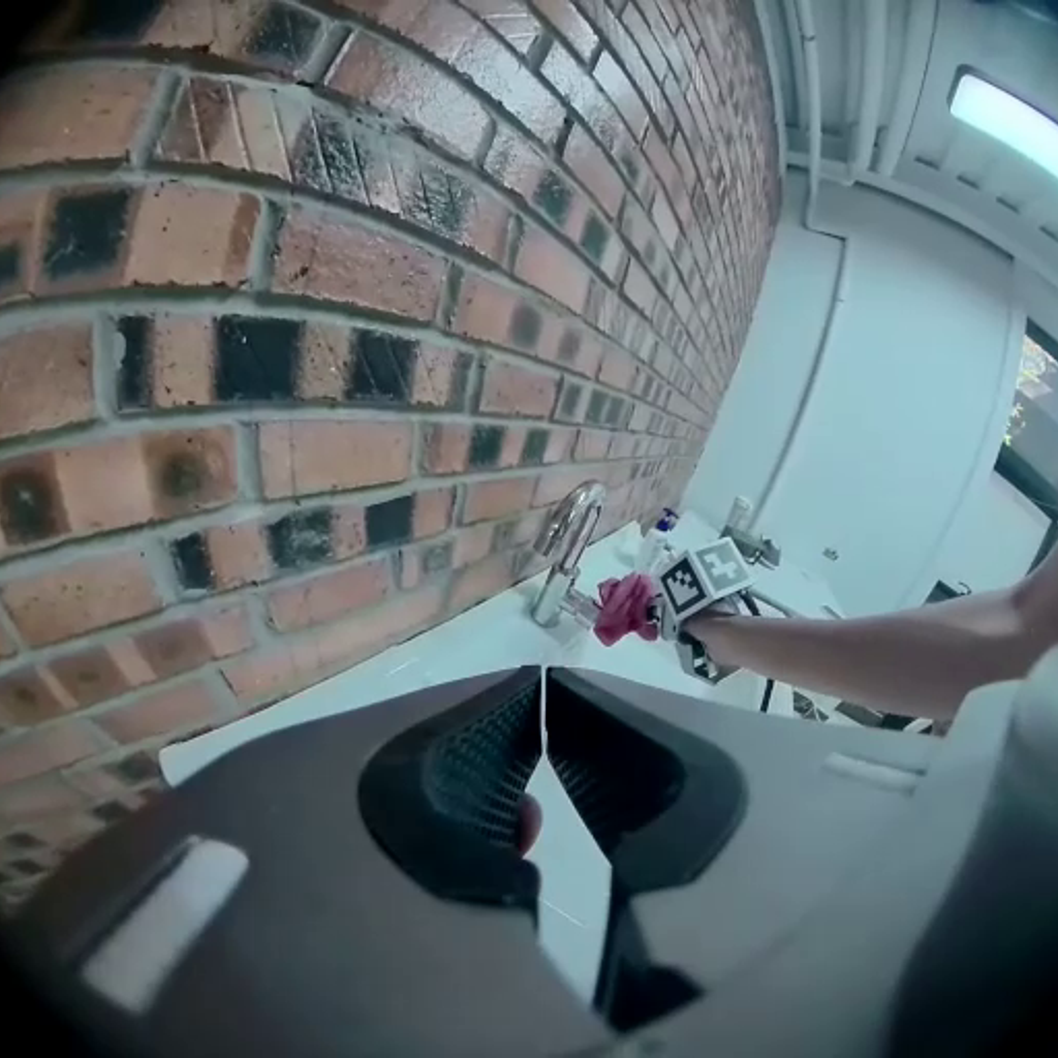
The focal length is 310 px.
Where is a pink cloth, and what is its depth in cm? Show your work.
Position in the image: (625, 600)
Opposite edges: (621, 578), (626, 634)
Size in pixels = sqrt((626 - 621)^2 + (634 - 578)^2) = 56 px
Physical size ≈ 8.7 cm
Distance = focal length * physical size / size in pixels = 310 * 8.7 / 56 = 48.2 cm
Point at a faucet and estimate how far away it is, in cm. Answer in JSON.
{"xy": [573, 519], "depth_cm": 30.9}
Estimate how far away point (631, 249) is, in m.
0.30
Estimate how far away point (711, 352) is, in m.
0.78
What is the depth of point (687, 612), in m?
0.32
